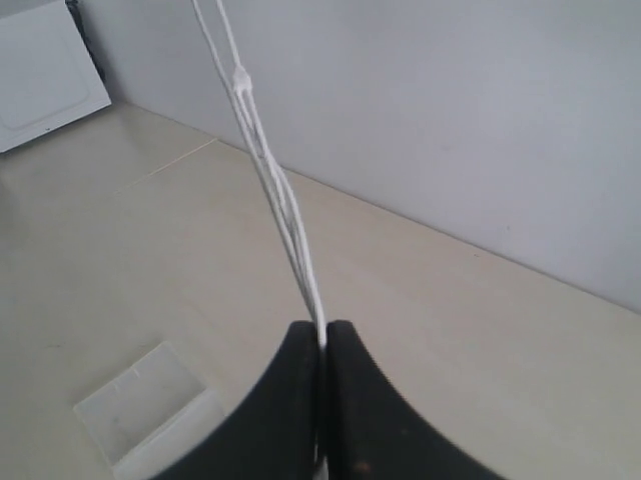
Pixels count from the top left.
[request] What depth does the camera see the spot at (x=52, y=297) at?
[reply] 0.680 m
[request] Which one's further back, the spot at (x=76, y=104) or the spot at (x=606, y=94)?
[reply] the spot at (x=76, y=104)
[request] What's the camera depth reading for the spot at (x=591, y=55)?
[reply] 0.412 m
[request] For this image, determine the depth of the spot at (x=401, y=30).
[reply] 0.534 m
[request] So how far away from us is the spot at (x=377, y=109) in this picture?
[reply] 0.621 m
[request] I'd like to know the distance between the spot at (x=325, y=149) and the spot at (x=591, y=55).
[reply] 0.397 m
